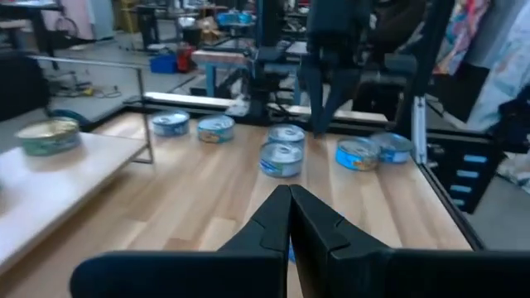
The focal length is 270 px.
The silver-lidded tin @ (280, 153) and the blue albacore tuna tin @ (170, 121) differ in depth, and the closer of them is the silver-lidded tin.
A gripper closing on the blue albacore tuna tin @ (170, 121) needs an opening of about 3.0 inches.
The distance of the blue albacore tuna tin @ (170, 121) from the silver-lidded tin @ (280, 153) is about 11.0 inches.
